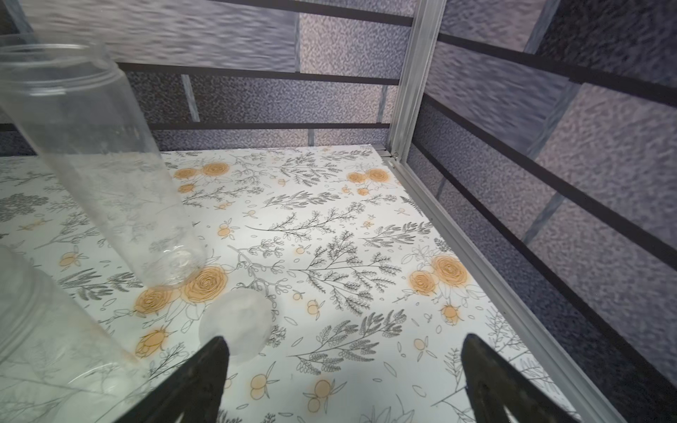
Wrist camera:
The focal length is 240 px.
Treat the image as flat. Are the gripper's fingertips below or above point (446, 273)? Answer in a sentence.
In the image, the gripper's fingertips are below point (446, 273).

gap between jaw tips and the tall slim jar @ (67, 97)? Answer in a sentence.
It measures 0.180 m.

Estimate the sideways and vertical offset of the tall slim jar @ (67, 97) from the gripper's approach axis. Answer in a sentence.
You'd move 0.144 m to the left and 0.083 m up.

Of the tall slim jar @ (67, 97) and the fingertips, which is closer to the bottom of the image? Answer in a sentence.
The fingertips are nearer the bottom of the image than the tall slim jar @ (67, 97).

